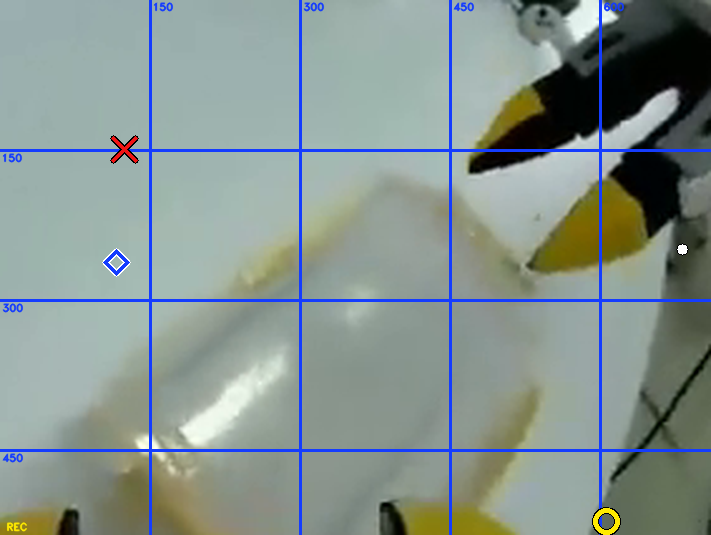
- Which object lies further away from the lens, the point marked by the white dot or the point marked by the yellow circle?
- From the camera's viewpoint, the farther of the point marked by the white dot and the point marked by the yellow circle is the point marked by the white dot.
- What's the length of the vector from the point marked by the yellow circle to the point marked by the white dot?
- The segment joining the point marked by the yellow circle and the point marked by the white dot has a length of 2.154 metres.
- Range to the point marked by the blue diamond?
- From the look of it, the point marked by the blue diamond is 0.218 metres from the camera.
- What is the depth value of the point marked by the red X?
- Along the camera's viewing axis, the point marked by the red X is 0.249 metres out.
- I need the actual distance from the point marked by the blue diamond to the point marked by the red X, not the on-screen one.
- The point marked by the blue diamond and the point marked by the red X are 0.068 metres apart.
